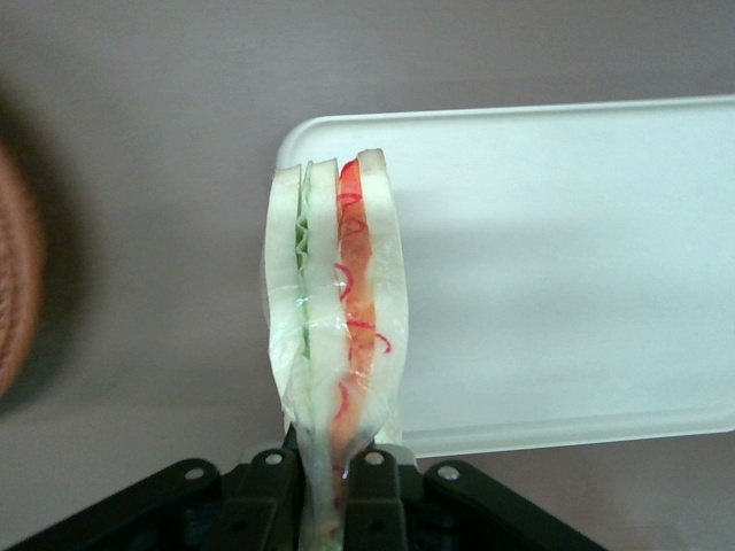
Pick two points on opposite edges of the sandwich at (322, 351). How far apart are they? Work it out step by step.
True size ≈ 4.8 cm
Edges: (270, 354), (406, 347)
Apparent size = √((406 − 270)² + (354 − 347)²) = 136 px
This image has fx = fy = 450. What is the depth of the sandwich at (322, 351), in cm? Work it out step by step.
Depth = focal length × true size / apparent size = 450 × 4.8 / 136 = 15.9 cm
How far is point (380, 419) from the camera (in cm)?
14.3
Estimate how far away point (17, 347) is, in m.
0.27
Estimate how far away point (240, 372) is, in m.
0.35
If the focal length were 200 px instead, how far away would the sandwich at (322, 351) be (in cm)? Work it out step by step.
Depth = focal length × true size / apparent size = 200 × 4.8 / 136 = 7.1 cm
